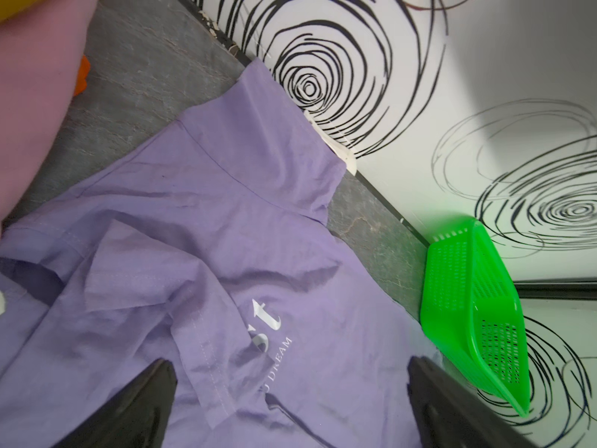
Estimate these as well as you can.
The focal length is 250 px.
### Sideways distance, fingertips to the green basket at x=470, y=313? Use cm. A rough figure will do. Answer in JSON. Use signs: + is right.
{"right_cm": 29}

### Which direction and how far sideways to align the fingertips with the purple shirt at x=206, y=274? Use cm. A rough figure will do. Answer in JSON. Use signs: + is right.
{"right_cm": -8}

